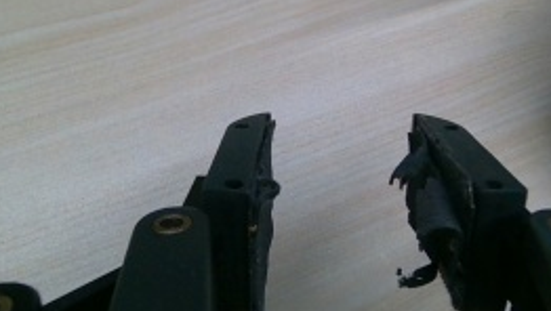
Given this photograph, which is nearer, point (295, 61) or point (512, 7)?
point (295, 61)

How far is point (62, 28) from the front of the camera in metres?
0.16

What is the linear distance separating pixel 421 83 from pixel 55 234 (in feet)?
0.42

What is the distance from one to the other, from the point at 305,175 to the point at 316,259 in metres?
0.03

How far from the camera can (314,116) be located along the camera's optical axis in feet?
0.50

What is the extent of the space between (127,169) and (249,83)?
0.05 metres

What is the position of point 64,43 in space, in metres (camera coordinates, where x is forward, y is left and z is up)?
(0.158, 0.072, 0.039)

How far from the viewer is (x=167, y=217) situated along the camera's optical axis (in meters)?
0.07

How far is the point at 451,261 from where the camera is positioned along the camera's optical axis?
0.08 meters

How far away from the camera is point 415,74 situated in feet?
0.54

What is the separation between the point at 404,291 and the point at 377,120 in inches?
2.21

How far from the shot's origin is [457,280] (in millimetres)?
79

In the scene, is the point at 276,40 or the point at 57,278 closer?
the point at 57,278

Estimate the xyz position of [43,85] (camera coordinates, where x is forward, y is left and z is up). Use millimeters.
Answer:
(150, 75, 23)

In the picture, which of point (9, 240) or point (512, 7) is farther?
point (512, 7)

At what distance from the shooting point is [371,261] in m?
0.13

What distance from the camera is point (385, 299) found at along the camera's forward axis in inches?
5.02

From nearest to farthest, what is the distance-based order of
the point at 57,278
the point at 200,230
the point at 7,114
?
the point at 200,230
the point at 57,278
the point at 7,114

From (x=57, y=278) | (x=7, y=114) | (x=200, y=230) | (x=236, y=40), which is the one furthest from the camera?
(x=236, y=40)

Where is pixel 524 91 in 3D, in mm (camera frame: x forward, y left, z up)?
(165, -94, 24)

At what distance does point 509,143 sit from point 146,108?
12.4 centimetres

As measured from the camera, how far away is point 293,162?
14.4cm

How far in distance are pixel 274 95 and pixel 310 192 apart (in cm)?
3.7
